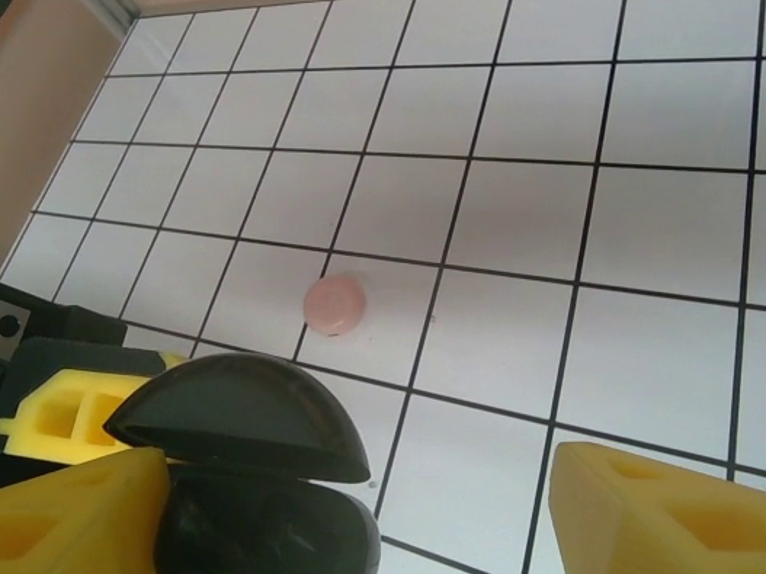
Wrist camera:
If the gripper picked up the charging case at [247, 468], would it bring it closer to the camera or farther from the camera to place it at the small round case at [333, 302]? farther
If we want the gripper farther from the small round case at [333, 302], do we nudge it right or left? right
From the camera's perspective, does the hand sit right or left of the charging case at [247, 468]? right
